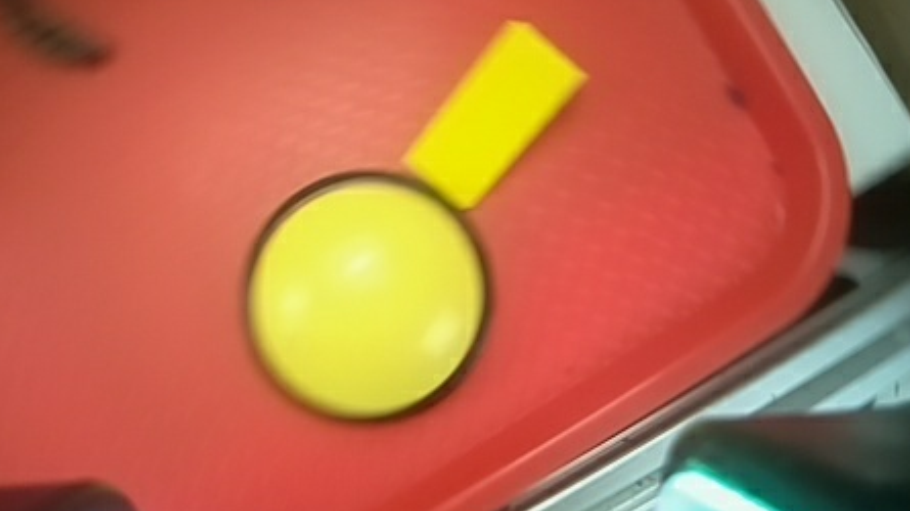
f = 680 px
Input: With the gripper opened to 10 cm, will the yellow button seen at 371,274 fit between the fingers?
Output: yep
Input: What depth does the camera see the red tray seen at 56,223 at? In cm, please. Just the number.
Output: 25.1
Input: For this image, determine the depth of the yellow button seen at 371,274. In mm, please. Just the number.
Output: 227
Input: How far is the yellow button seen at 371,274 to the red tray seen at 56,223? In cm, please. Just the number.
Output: 12.5
